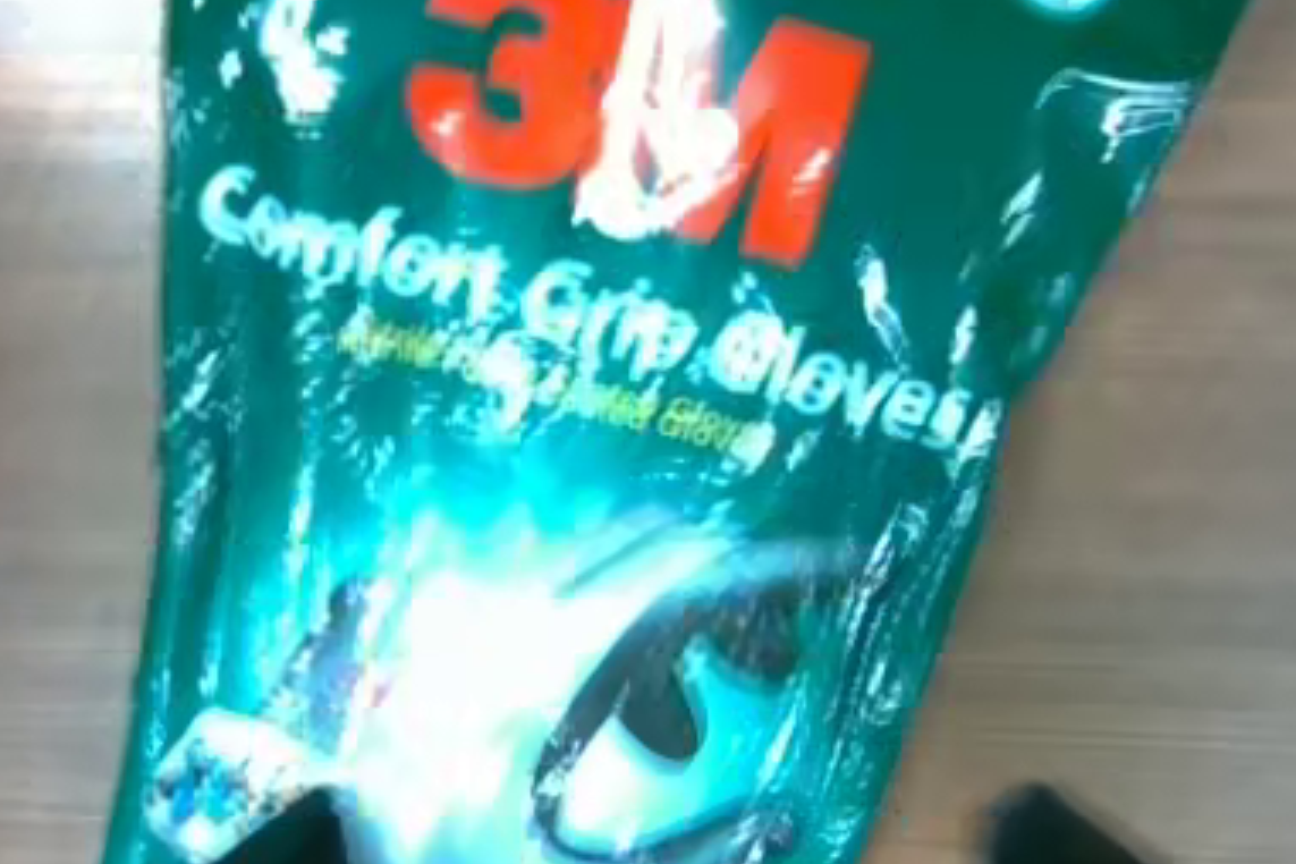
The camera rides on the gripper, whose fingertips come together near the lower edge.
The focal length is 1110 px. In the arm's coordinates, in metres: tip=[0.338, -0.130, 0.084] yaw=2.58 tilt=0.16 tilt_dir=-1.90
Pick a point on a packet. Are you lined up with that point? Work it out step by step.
Packet: at (678, 124)
Spot straight below the gripper: (702, 515)
Offset right in the picture ≈ -0.003 m
Offset up in the picture ≈ 0.058 m
Picture right, in the arm's axes = (cos(yaw), sin(yaw)) = (cos(2.58), sin(2.58)) = (-0.846, 0.533)
Picture up, in the arm's axes = (-sin(yaw), cos(yaw)) = (-0.533, -0.846)
Move = offset right × picture right + offset up × picture up = -0.003 × (-0.846, 0.533) + 0.058 × (-0.533, -0.846) = (-0.028, -0.051) m
Goal = tip + move = (0.338, -0.130) + (-0.028, -0.051) = (0.310, -0.181) m
Length of the move = √((-0.028)² + (-0.051)²) = 0.058 m
Lined up (within 0.02 m)? 0.058 ≥ 0.02, so no
